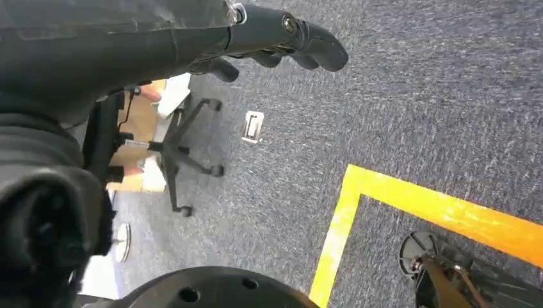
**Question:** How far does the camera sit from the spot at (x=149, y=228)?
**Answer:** Around 175.3 centimeters

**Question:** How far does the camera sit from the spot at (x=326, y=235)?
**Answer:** Around 71.1 centimeters

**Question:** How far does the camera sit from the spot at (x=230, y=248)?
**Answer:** Around 106.2 centimeters

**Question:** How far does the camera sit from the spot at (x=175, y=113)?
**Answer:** Around 172.9 centimeters

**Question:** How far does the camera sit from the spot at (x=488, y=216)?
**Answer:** Around 43.8 centimeters

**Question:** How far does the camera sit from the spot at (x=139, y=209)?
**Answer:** Around 195.2 centimeters

